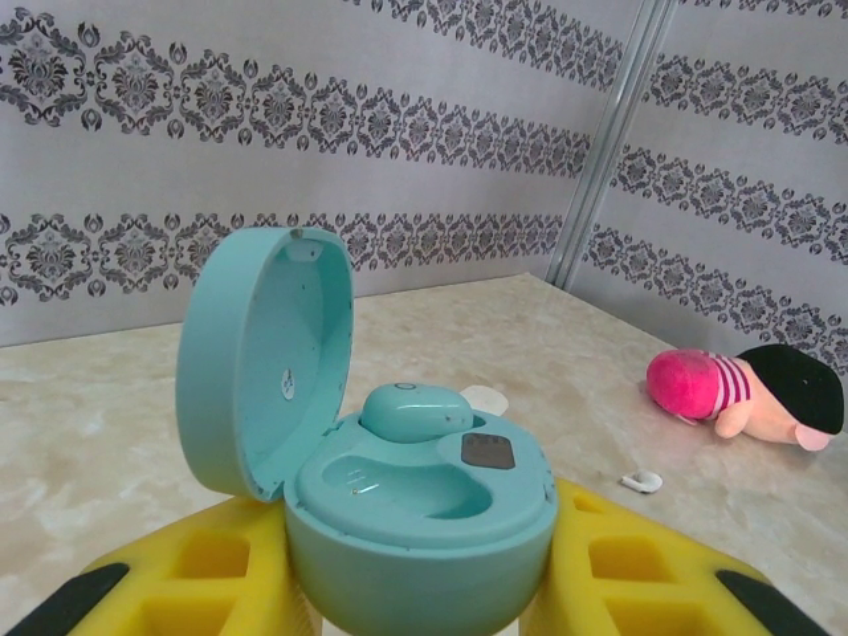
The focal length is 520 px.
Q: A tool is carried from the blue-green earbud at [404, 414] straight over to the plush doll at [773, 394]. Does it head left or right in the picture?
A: right
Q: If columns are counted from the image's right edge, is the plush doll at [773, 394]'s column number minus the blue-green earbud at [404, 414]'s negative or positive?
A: negative
